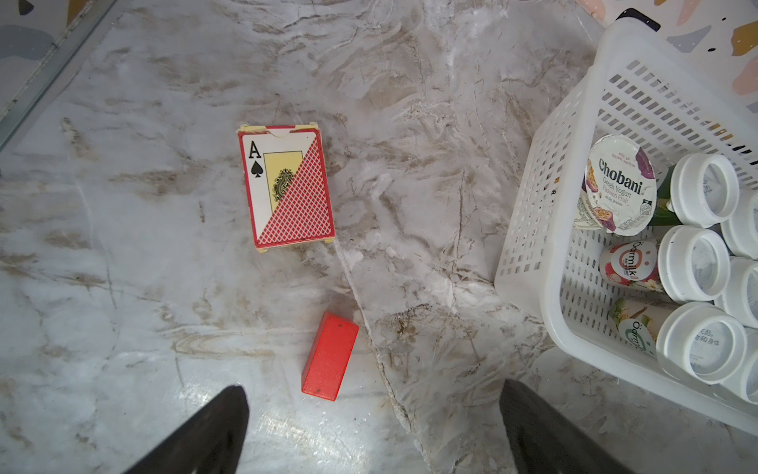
<question>How much farther forward along the gripper's axis is the small red block than the fingertips?
Options: 3.5 inches | 7.6 inches | 1.6 inches | 16.5 inches</question>
<answer>3.5 inches</answer>
<question>Work out how far left or right the basket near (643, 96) is from the claw.
Options: 9.4 inches left | 9.4 inches right</question>
<answer>9.4 inches right</answer>
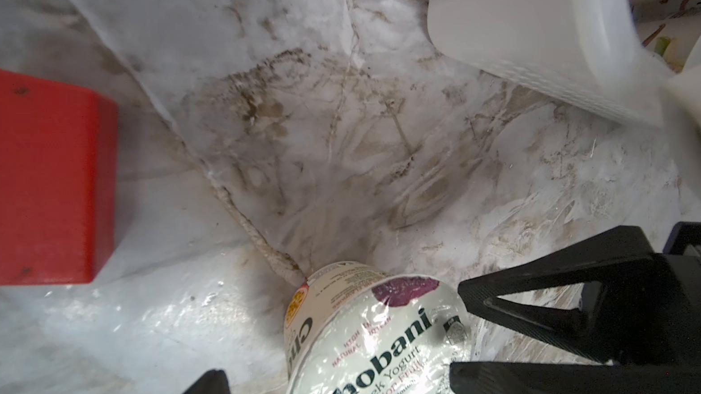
<question>How much farther forward along the gripper's axis is the Chobani tub near (376, 331) than the fingertips, in inches?</question>
<answer>1.0 inches</answer>
<question>Work out how far left or right the small red block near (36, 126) is from the claw.
Options: 3.5 inches left | 3.5 inches right</question>
<answer>3.5 inches left</answer>
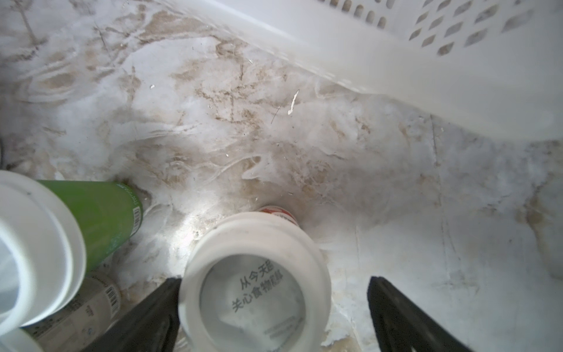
<question>How much farther forward along the gripper's axis is the green round container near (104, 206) than the fingertips?
Options: 1.6 inches | 3.2 inches | 0.8 inches | 0.4 inches</question>
<answer>1.6 inches</answer>
<question>Work out how far left or right the green round container is from the claw.
Options: 4.4 inches right | 4.4 inches left</question>
<answer>4.4 inches left</answer>
